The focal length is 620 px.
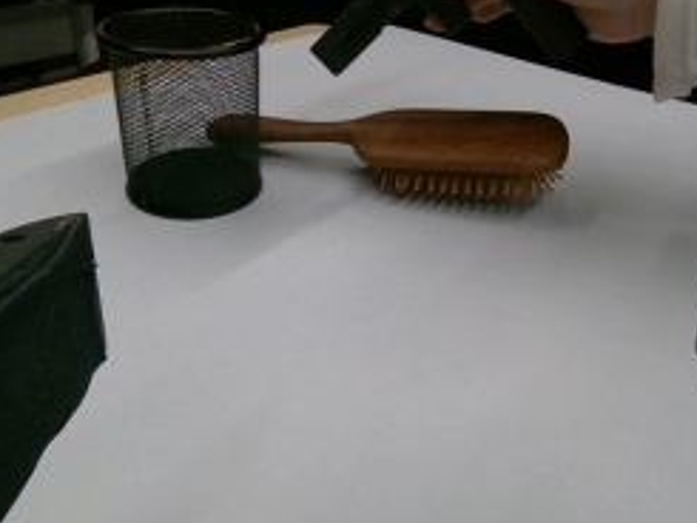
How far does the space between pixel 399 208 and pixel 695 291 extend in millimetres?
173

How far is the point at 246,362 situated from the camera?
270mm

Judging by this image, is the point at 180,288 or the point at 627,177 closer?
the point at 180,288

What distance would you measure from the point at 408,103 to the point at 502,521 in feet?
1.28

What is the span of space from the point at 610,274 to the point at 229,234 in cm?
21.4

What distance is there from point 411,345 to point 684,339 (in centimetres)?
13.5

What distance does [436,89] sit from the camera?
22.19 inches

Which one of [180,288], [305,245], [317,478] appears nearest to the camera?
[317,478]

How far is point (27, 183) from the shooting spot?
38.3cm

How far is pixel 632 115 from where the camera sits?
0.55m

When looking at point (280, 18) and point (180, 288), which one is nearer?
point (180, 288)

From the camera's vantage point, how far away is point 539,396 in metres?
0.26

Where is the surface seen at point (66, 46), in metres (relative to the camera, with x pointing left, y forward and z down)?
(0.833, 1.810, -0.636)

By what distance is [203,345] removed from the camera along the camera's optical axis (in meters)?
0.28

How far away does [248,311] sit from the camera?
0.979 ft

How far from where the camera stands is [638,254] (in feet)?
1.18

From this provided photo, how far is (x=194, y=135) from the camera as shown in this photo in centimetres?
33.1

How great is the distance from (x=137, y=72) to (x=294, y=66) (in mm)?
304

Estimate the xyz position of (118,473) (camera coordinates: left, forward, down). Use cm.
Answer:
(8.2, 22.3, 7.5)

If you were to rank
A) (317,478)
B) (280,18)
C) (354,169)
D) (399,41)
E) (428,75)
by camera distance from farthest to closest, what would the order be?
(280,18), (399,41), (428,75), (354,169), (317,478)

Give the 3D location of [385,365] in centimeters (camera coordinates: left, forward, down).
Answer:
(-1.6, 27.4, 4.5)

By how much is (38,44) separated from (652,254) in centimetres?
184.8

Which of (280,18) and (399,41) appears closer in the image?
(399,41)
